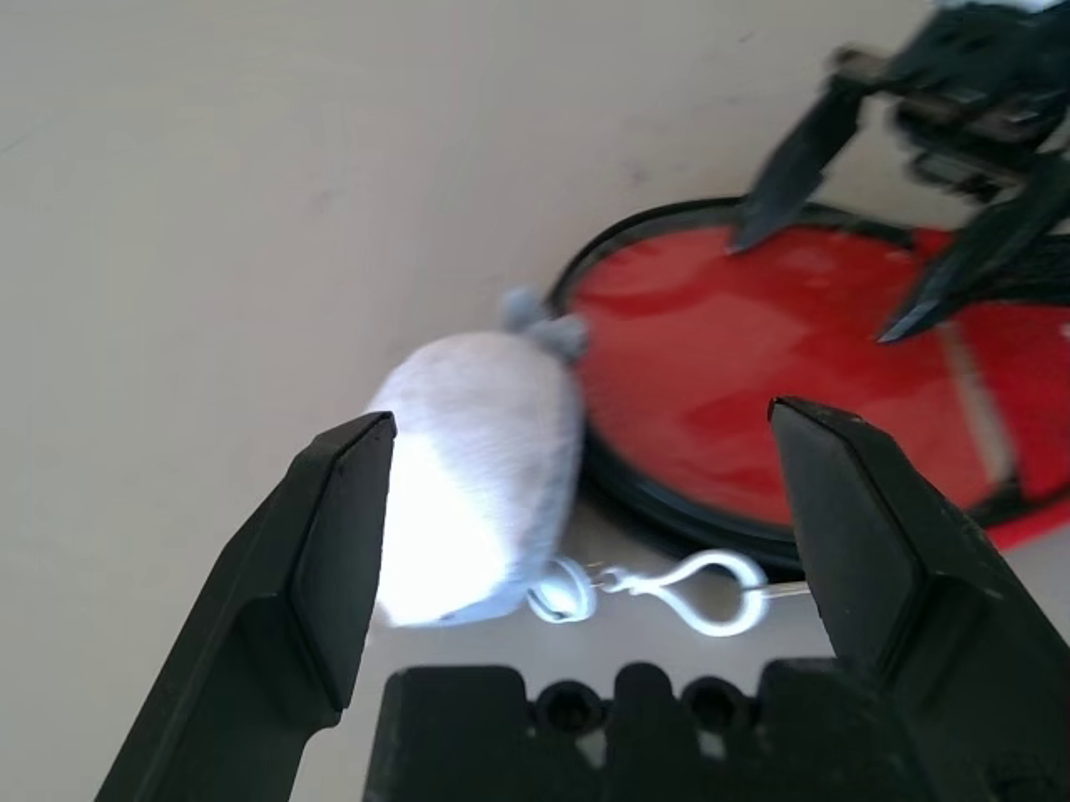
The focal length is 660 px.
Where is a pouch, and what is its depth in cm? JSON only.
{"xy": [478, 478], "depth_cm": 16.9}
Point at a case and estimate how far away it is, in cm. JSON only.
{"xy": [667, 502], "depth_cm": 21.2}
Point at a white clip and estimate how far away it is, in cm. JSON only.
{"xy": [679, 590], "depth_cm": 20.4}
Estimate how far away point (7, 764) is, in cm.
18.1
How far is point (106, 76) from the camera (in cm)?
44.9
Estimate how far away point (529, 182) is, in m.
0.35
